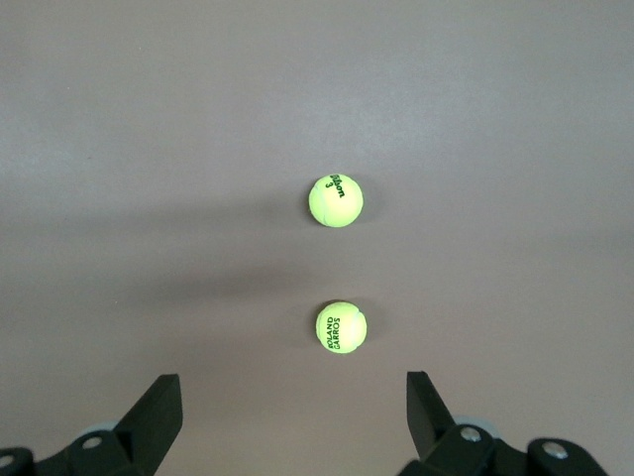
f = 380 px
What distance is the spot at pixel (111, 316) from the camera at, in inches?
21.5in.

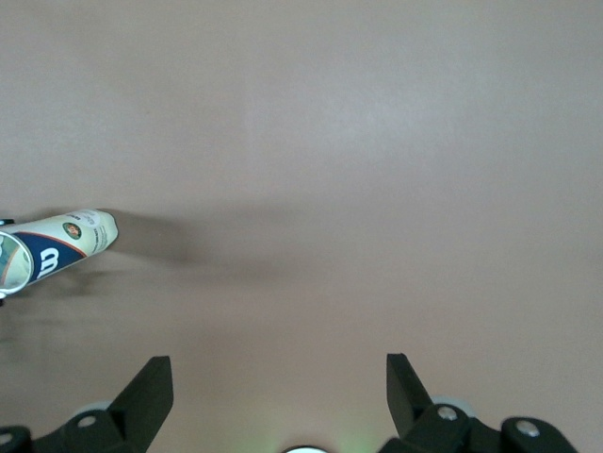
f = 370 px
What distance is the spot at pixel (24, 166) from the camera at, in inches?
23.9in.

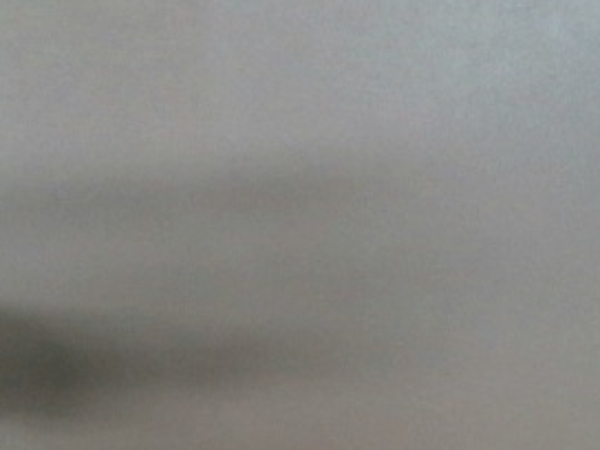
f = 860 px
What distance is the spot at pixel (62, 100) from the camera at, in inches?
20.9in.

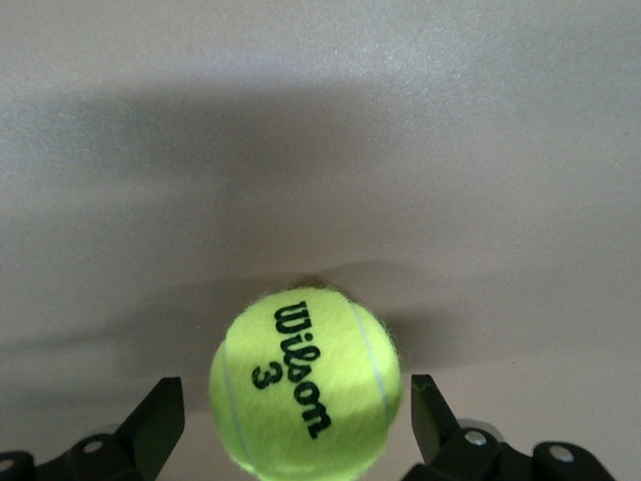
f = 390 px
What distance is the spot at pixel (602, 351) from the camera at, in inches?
6.9in.

